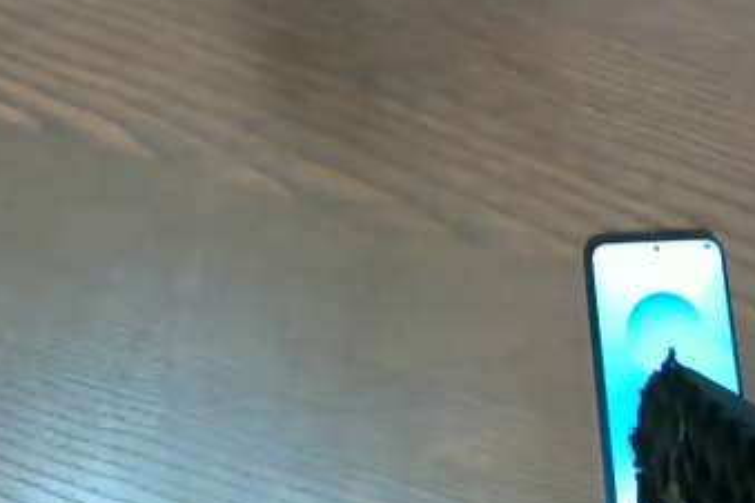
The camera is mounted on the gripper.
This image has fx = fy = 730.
Along the gripper's pointing direction, the phone at (655, 272) lies ahead of the fingertips by 0.243 meters.
To be in line with the phone at (655, 272), the fingertips should slide 0.183 meters to the right.
